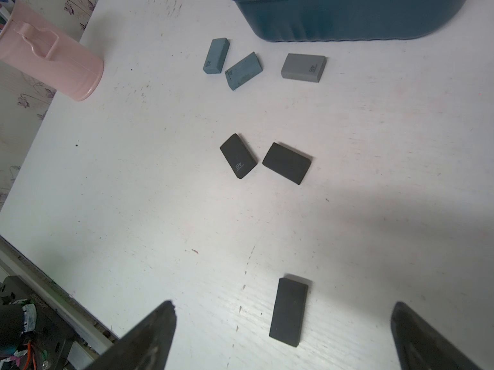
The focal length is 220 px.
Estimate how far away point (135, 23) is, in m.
0.40
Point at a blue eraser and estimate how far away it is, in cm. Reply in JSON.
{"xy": [218, 50], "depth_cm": 28.8}
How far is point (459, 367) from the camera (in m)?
0.06
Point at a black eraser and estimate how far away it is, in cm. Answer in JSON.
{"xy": [242, 162], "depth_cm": 23.2}
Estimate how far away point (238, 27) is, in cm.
30.0
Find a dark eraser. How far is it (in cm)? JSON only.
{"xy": [287, 322], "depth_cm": 17.9}
